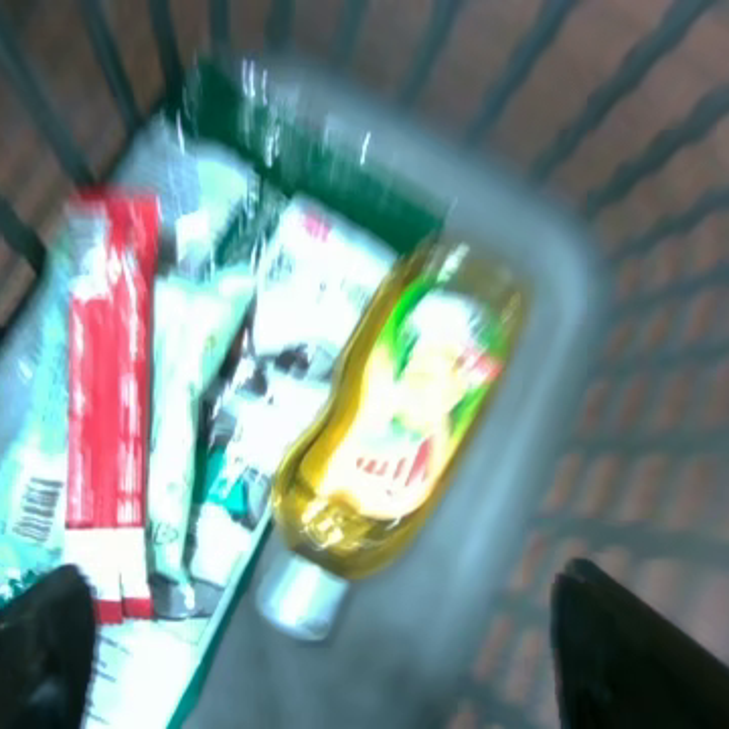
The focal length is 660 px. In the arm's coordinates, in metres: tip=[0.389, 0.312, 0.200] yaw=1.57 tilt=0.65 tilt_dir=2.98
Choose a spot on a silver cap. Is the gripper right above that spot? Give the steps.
Silver cap: at (298, 590)
Going straight down, the gripper lands at: (273, 528)
Gap right in the image ≈ 0.010 m
Gap up in the image ≈ -0.024 m
Image right, in the arm's axes = (cos(yaw), sin(yaw)) = (cos(1.57), sin(1.57)) = (0.001, 1.000)
Image up, in the arm's axes = (-sin(yaw), cos(yaw)) = (-1.000, 0.001)
Move = gap right * image right + gap up * image up = 0.010 * (0.001, 1.000) + (-0.024) * (-1.000, 0.001) = (0.024, 0.010) m
Goal = tip + move = (0.389, 0.312) + (0.024, 0.010) = (0.413, 0.322) m
Distance to move = sqrt(0.024^2 + 0.010^2) = 0.026 m
Lined up (within 0.02 m)? 0.026 >= 0.02, so no
